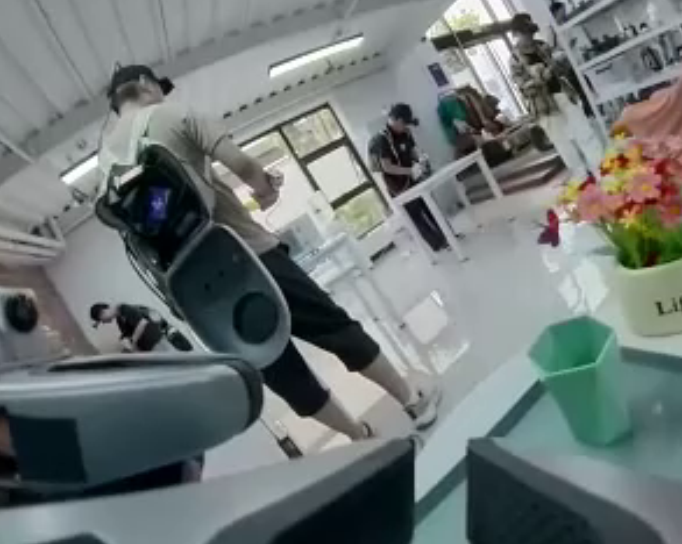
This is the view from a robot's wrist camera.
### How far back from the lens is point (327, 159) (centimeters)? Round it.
The estimated depth of point (327, 159) from the camera is 481 cm.

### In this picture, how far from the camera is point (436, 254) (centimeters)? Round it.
Looking through the camera, point (436, 254) is about 343 cm away.

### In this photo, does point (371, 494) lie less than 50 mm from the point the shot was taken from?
no

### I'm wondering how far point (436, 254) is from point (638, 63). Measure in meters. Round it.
Straight-line distance, point (638, 63) to point (436, 254): 2.69 m.

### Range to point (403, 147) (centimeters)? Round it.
Relative to the camera, point (403, 147) sits at a depth of 307 cm.

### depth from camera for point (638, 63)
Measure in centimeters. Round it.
The z-distance from the camera to point (638, 63) is 210 cm.

